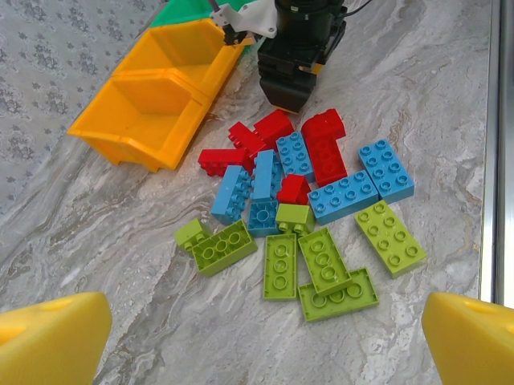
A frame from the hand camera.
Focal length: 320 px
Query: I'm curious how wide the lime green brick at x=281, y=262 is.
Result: Looks like 3.2 centimeters.
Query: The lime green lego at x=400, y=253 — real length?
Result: close to 6.5 centimeters
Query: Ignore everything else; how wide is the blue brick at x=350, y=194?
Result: 3.5 centimeters wide.
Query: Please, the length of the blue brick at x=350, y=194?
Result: 6.2 centimeters or so.
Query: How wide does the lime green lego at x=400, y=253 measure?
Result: It's about 3.2 centimeters across.
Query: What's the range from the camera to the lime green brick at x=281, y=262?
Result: Depth: 30.9 centimeters.
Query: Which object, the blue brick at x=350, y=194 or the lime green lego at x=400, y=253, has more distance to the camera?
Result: The blue brick lies farther out.
